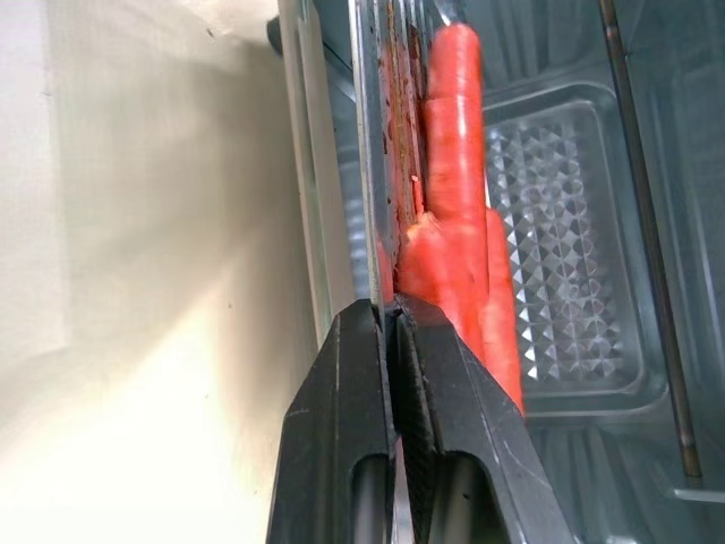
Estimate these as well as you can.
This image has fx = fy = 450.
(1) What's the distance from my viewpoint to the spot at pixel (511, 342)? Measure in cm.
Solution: About 13.8 cm.
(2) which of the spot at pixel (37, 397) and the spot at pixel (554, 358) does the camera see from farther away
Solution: The spot at pixel (554, 358).
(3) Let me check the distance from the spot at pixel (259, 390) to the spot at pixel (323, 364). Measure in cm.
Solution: About 13.1 cm.
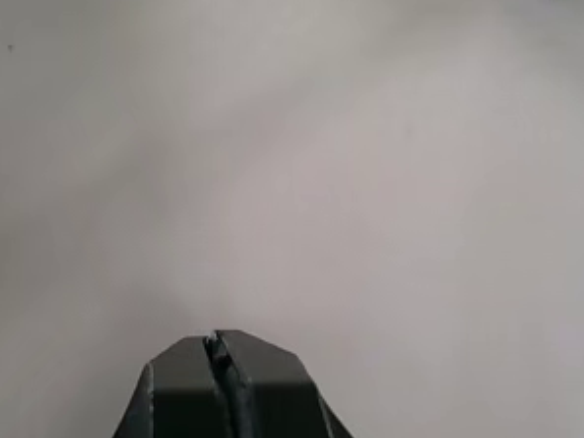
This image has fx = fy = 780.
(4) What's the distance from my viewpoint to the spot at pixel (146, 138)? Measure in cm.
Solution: About 12.1 cm.
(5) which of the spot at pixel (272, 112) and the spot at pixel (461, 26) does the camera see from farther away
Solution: The spot at pixel (461, 26).
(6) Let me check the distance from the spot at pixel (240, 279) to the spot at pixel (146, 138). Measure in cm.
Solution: About 2.8 cm.
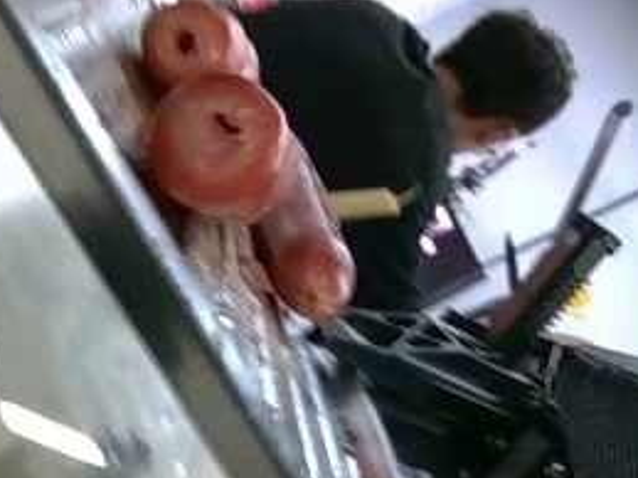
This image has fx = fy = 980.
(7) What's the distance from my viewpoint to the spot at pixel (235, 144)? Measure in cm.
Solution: About 17.0 cm.
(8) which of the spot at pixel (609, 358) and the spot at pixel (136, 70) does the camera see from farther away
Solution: The spot at pixel (136, 70).
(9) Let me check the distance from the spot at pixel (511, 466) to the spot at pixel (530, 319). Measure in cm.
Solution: About 4.6 cm.
